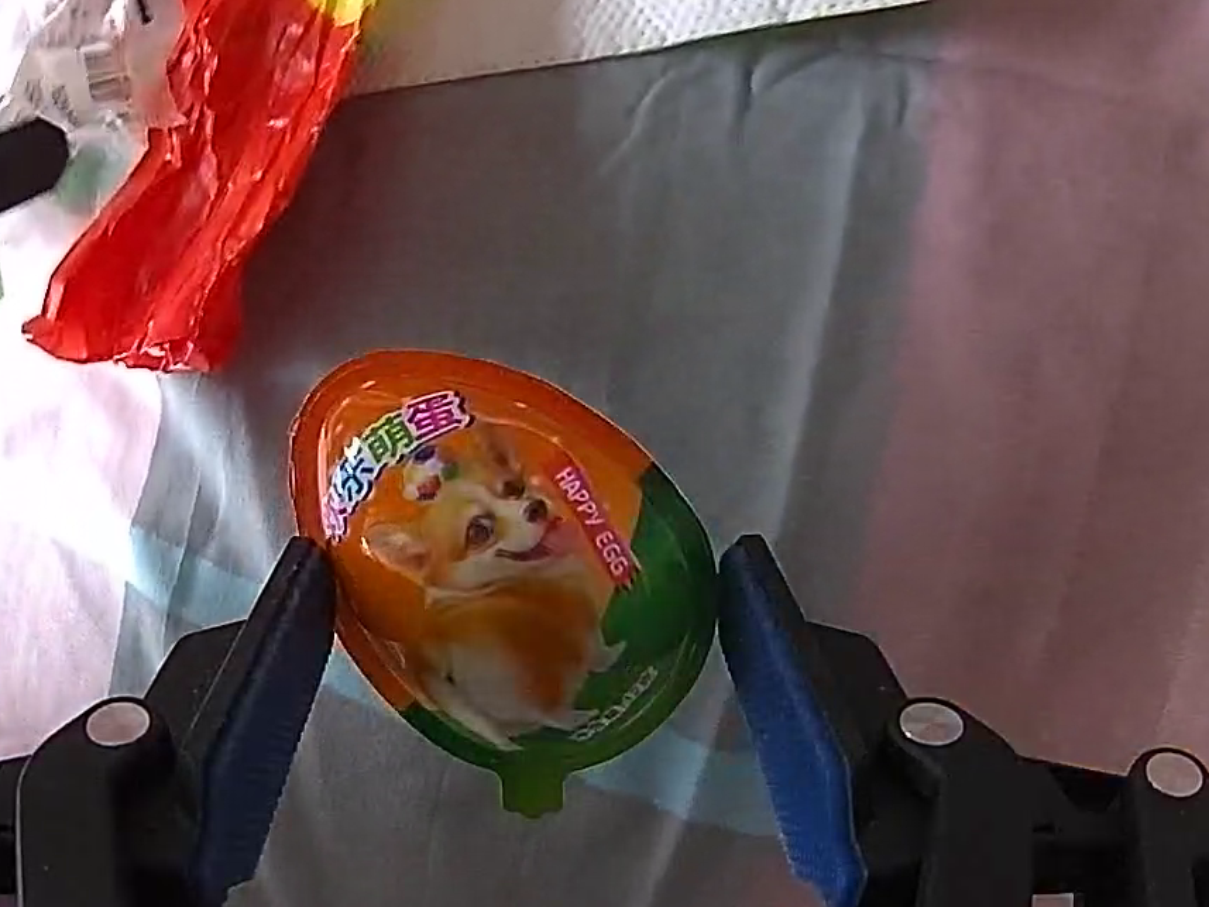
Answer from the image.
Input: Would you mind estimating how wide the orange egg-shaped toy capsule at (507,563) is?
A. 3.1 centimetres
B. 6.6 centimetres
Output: B.
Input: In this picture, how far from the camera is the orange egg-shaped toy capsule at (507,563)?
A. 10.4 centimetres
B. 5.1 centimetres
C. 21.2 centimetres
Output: A.
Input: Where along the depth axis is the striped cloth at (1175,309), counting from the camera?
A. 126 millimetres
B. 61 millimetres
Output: A.
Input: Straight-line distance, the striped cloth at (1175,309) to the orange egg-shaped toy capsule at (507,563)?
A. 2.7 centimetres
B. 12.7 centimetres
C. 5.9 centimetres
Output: B.
